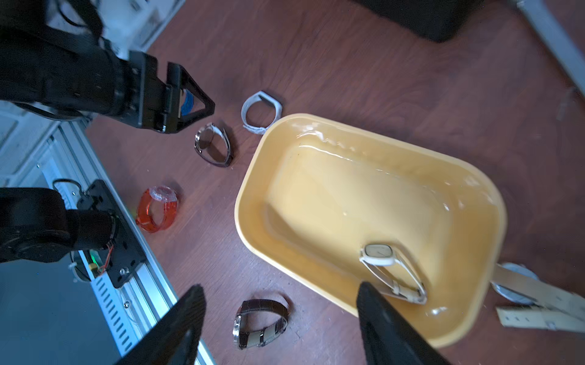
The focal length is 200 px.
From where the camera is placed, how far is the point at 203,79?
0.375 metres

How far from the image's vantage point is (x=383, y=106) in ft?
0.921

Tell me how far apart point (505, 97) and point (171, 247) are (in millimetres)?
498

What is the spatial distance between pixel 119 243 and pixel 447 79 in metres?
0.554

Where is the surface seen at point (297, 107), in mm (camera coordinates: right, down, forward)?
(21, -104, 315)

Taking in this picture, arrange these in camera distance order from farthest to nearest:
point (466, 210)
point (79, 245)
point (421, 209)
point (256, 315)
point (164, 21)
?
point (164, 21), point (79, 245), point (256, 315), point (421, 209), point (466, 210)

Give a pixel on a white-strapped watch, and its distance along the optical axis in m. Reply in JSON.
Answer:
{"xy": [378, 253], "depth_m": 0.243}

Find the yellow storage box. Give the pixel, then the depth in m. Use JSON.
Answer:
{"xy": [468, 177], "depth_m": 0.195}

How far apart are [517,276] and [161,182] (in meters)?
0.488

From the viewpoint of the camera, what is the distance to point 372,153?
0.248m

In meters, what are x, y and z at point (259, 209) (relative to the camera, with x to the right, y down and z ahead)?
(-0.036, 0.040, 0.296)

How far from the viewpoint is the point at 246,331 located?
0.911 ft

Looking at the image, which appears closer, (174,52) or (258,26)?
(258,26)

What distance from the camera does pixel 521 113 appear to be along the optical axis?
0.778 feet

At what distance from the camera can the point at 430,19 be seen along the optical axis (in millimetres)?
253

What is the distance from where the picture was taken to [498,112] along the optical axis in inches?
9.58

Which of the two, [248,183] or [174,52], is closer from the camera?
[248,183]

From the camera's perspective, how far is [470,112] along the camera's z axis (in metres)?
0.252

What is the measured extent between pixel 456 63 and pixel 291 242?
308 mm
